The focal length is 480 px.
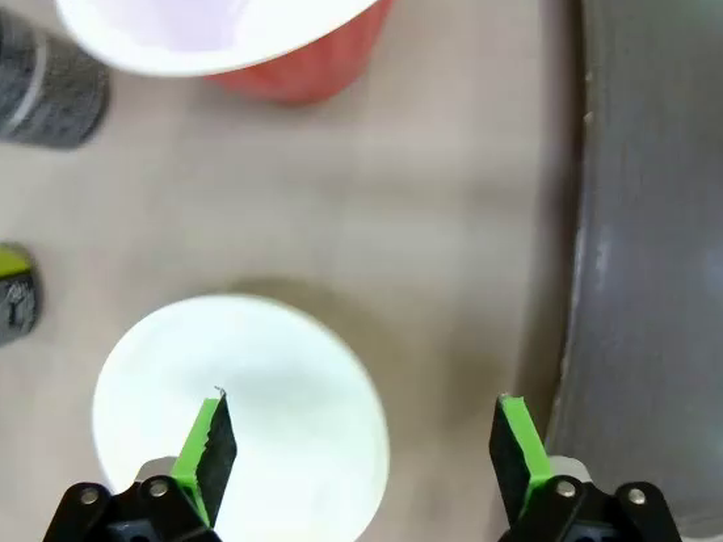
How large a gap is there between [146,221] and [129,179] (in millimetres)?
22

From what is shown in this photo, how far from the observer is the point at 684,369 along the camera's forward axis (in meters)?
0.190

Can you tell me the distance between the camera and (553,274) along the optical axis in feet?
0.628

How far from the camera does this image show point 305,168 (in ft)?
0.633

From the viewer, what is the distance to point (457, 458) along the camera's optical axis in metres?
0.203

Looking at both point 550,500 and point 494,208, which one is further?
point 494,208

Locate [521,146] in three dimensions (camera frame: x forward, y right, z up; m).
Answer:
(0.186, 0.067, 0.052)

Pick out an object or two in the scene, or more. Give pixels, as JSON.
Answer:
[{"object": "white bowl", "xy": [257, 400]}]

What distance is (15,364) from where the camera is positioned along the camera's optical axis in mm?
213

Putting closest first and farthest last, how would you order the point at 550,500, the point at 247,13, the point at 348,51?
the point at 550,500 → the point at 348,51 → the point at 247,13

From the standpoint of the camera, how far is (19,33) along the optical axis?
0.396 feet

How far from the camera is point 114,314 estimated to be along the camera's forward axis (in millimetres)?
205

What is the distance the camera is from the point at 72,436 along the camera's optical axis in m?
0.215

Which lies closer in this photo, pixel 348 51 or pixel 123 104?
pixel 348 51

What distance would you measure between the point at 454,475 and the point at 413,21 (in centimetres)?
20.3

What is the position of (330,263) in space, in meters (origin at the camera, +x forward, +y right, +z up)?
(0.197, -0.013, 0.003)

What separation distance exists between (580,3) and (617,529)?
0.206 metres

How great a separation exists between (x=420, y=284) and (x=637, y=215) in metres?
0.101
